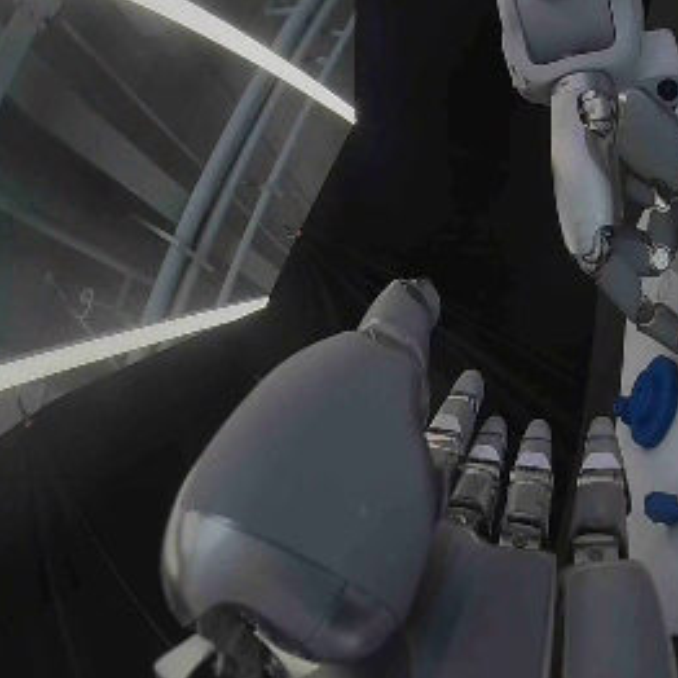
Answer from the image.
Need depth of the surface at (474, 241) from the camera. Use centimeters. Format: JSON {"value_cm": 118}
I'd like the distance from the camera to the surface at (89, 311). Use centimeters. Format: JSON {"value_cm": 215}
Please compute the straight-line distance between the surface at (521, 404) and the surface at (89, 311). Use centimeters. Format: JSON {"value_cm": 264}
the camera and the surface at (516, 190) less than 90 centimeters apart? Format: JSON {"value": false}
How far is the surface at (182, 78) from where the picture was taken (centimeters)? Format: JSON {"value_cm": 210}
The surface at (624, 350) or the surface at (394, 84): which one is nearer the camera? Format: JSON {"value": "surface at (624, 350)"}
